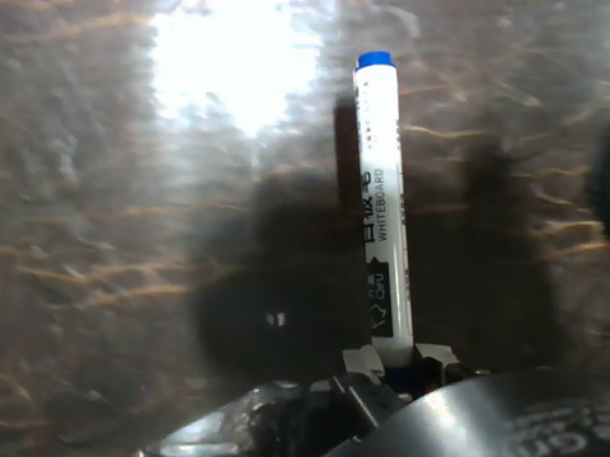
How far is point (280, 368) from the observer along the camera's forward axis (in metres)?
0.334

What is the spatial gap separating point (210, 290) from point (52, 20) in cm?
16.1

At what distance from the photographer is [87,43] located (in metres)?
0.293

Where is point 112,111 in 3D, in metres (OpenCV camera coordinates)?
(-0.101, -0.061, 0.300)

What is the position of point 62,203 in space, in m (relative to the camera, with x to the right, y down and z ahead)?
(-0.130, -0.013, 0.307)

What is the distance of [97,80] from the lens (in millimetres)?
297

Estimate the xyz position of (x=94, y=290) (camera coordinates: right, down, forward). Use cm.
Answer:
(-11.6, 3.4, 31.7)

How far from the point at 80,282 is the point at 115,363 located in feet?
0.167

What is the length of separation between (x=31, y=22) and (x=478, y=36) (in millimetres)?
230

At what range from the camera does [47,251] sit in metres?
0.311

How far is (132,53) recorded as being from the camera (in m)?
0.296

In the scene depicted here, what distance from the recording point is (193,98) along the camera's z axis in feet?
0.991

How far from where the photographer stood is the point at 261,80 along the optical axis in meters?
0.303

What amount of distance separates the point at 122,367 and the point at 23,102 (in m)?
0.153

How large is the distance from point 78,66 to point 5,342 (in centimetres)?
15.7

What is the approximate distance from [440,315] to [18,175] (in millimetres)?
245

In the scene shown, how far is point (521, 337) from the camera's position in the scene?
342 millimetres

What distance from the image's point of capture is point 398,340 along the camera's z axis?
0.181 metres

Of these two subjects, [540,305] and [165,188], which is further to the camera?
[540,305]

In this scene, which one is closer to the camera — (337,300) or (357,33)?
(357,33)

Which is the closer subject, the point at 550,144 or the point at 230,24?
the point at 230,24
